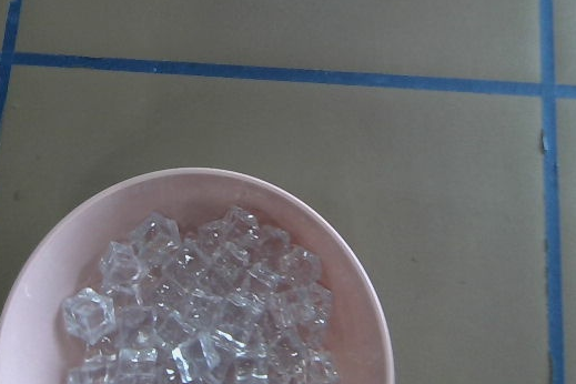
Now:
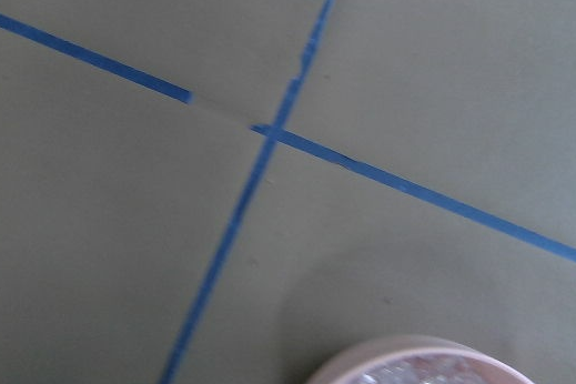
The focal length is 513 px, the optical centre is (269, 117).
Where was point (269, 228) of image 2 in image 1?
[26, 154]
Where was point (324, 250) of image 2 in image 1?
[90, 157]
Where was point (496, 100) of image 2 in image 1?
out of view
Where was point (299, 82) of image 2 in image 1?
[18, 3]
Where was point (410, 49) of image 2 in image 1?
out of view
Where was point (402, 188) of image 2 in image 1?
[154, 69]
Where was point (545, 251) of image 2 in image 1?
[327, 82]
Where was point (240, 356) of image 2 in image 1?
hidden
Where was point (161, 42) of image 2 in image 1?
out of view
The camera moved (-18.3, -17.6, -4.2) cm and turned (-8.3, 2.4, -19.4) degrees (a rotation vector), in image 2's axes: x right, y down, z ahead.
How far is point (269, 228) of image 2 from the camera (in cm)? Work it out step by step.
Match in image 1: (26, 154)
Lens distortion: small
Without the rotation = (26, 154) rotated by (8.3, -2.4, 19.4) degrees = (11, -8)
Parallax in x = 11 - 269 = -258 px
Pixels from centre = 11 - 269 = -258 px
Depth = (focal length * move right - pixels from centre * move ahead) / parallax = (513 * (-18.3) - (-258) * (-4.2)) / (-258) = (-9387.9 - 1083.6) / (-258) = -10471.5 / (-258) = 40.6 cm
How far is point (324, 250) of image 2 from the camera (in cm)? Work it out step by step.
Match in image 1: (90, 157)
Lens distortion: small
Without the rotation = (90, 157) rotated by (8.3, -2.4, 19.4) degrees = (74, 17)
Parallax in x = 74 - 324 = -250 px
Pixels from centre = 74 - 269 = -195 px
Depth = (focal length * move right - pixels from centre * move ahead) / parallax = (513 * (-18.3) - (-195) * (-4.2)) / (-250) = (-9387.9 - 819) / (-250) = -10206.9 / (-250) = 40.8 cm
